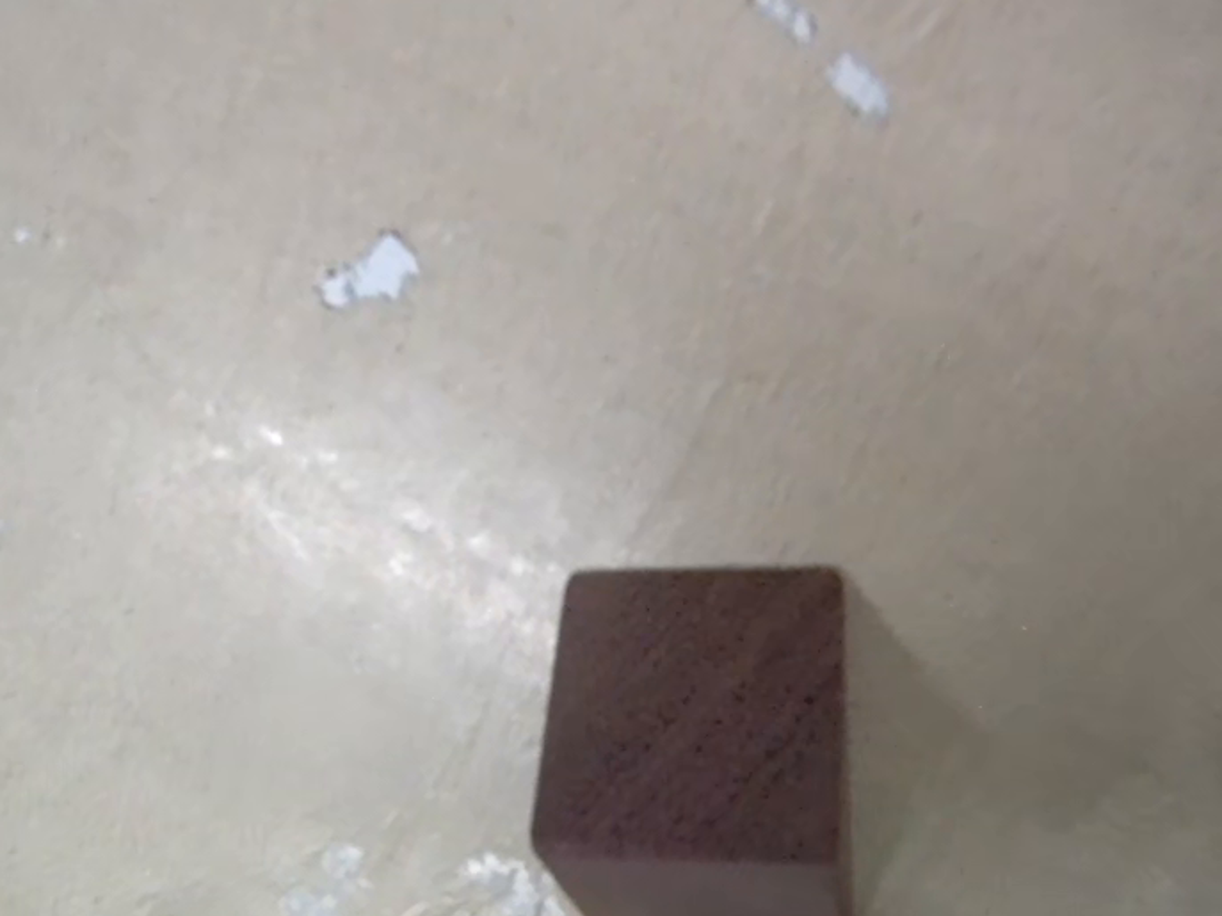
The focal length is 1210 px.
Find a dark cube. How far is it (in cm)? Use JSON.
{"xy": [698, 749], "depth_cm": 11.5}
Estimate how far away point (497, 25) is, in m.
0.12
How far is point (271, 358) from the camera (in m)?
0.13
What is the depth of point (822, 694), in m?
0.12
